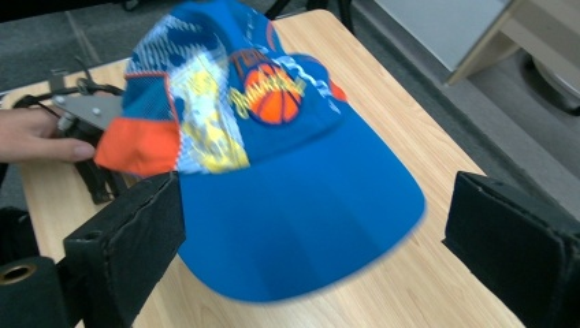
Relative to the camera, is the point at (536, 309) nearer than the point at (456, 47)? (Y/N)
Y
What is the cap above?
A light wooden tabletop.
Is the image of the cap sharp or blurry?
The cap looks blurry.
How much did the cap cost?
The photo can't tell me what the cap cost.
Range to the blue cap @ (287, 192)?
14.6 centimeters or so.
